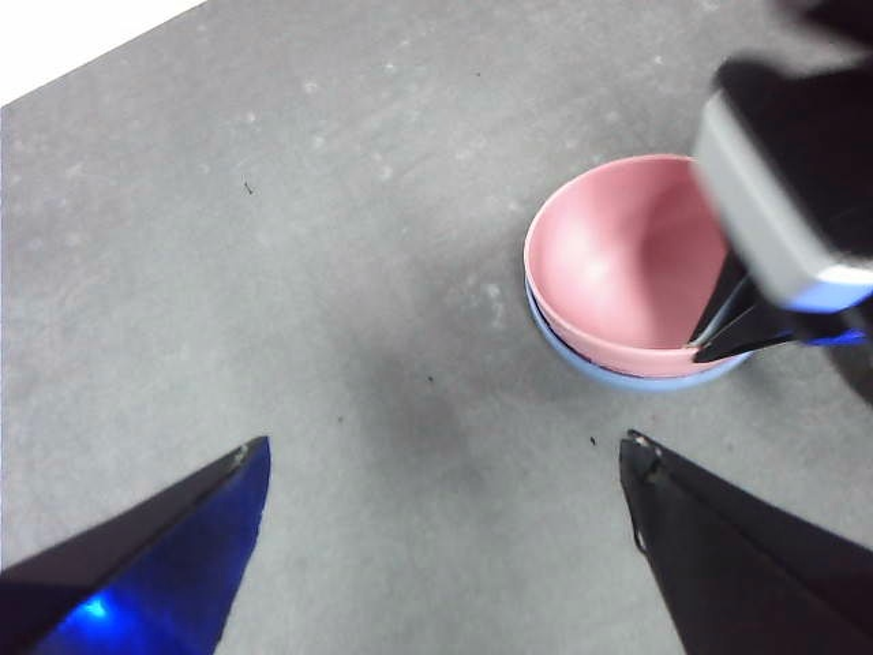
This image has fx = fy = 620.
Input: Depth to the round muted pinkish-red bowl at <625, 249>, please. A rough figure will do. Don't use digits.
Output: Eighteen inches.
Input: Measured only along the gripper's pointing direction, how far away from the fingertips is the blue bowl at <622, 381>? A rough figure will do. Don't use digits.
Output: Ten inches.
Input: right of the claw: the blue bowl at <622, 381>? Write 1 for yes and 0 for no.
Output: 1
